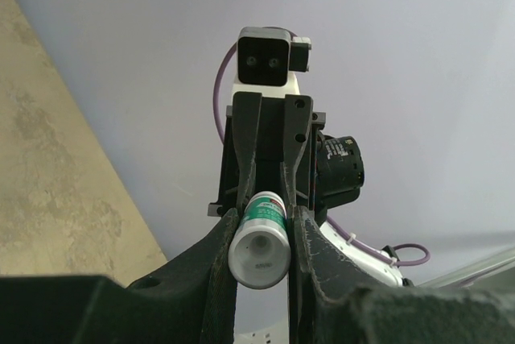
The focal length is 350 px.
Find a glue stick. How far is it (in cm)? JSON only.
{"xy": [261, 224], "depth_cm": 10.8}
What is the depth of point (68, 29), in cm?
68.0
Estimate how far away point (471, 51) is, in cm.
74.5
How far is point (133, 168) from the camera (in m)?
0.761
